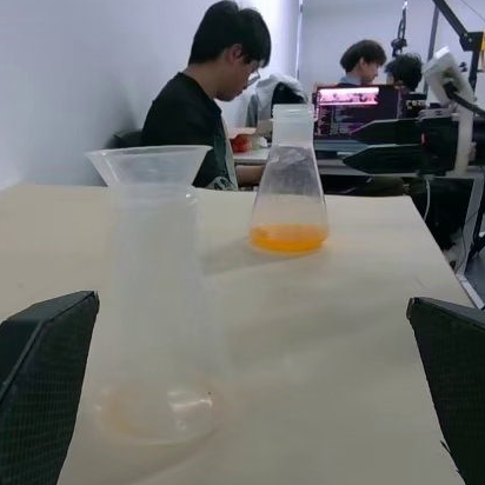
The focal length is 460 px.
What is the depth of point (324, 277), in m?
0.445
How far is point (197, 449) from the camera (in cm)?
22.7
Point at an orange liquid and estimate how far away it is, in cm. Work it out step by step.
Position in the image: (290, 238)
Edge pixels: (251, 238), (325, 238)
Apparent size = 325 - 251 = 74 px
True size ~ 8.2 cm
Depth = focal length * true size / apparent size = 460 * 8.2 / 74 = 51.0 cm
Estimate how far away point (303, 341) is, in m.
0.328
